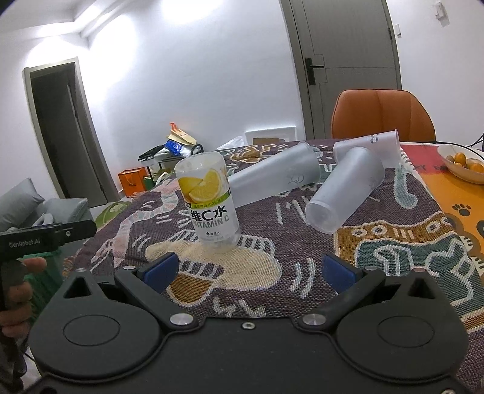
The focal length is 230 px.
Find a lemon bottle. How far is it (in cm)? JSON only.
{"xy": [202, 173], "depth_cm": 25.1}
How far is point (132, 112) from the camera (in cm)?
216.6
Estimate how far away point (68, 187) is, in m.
2.606
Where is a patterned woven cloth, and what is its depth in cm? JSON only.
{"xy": [399, 230], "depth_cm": 26.1}
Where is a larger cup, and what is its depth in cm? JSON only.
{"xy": [358, 174], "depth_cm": 30.6}
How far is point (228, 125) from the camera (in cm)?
198.9
